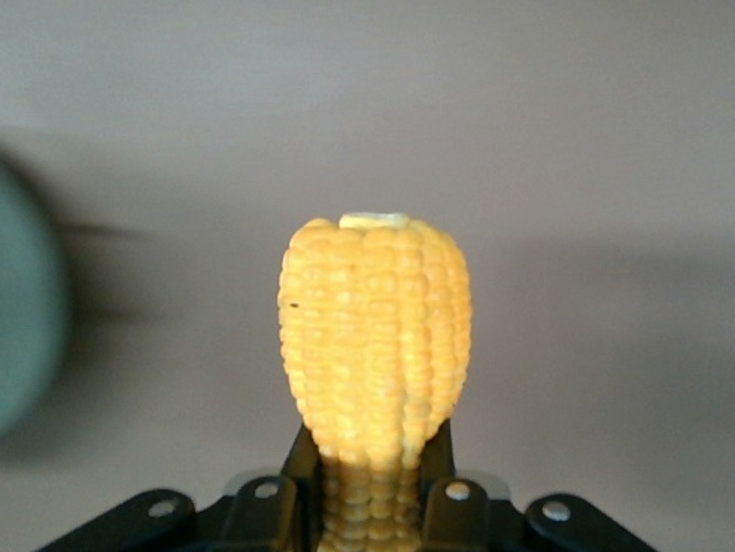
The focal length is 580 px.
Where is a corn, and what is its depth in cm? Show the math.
Location: (373, 284)
Edges: (297, 403), (455, 403)
Size in pixels = 455 - 297 = 158 px
True size ~ 3.7 cm
Depth = focal length * true size / size in pixels = 580 * 3.7 / 158 = 13.6 cm
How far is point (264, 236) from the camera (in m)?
0.407
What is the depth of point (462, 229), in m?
0.383
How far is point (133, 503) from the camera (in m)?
0.110
